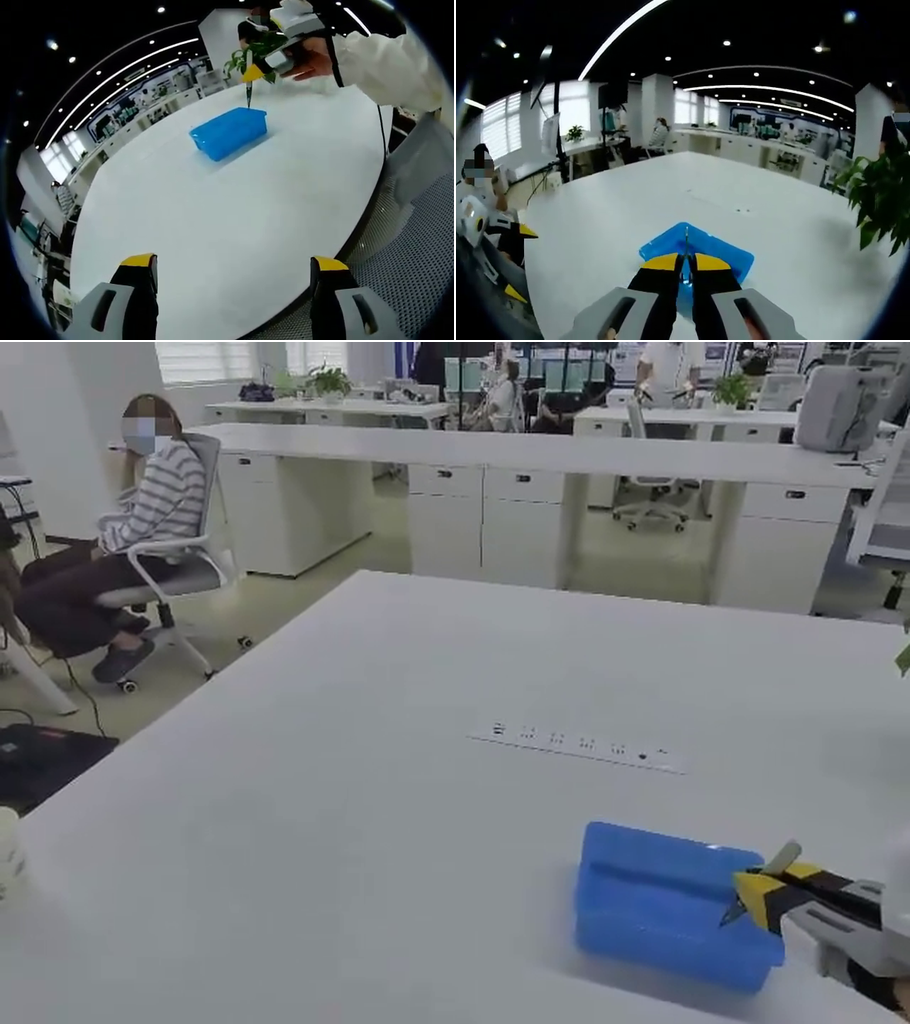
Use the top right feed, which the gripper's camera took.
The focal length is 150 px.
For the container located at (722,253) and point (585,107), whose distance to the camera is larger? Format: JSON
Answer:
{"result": "point (585,107)"}
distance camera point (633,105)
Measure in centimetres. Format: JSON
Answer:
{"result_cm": 406.5}
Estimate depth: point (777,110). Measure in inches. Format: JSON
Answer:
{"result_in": 162.8}
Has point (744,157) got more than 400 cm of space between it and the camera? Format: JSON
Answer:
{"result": false}
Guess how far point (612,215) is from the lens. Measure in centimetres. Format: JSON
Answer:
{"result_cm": 39.0}
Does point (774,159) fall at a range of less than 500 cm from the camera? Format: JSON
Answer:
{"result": true}
